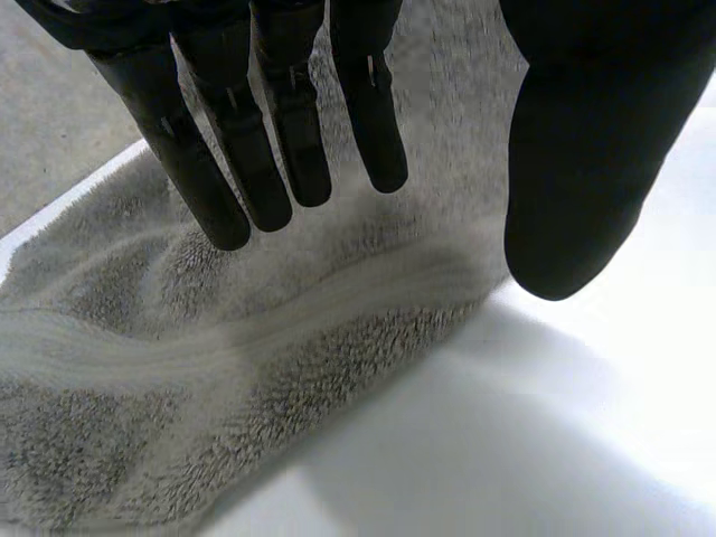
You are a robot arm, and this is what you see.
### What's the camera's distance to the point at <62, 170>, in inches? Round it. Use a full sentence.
The point at <62, 170> appears at a camera distance of 21 in.

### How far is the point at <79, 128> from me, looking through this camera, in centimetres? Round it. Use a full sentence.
Looking through the camera, the point at <79, 128> is about 53 cm away.

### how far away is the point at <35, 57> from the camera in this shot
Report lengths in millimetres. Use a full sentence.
From the viewpoint of this photo, the point at <35, 57> is 482 mm away.

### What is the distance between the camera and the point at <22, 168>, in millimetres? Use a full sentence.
From the lens, the point at <22, 168> is about 508 mm away.

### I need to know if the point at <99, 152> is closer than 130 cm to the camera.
yes

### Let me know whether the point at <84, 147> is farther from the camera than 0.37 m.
yes

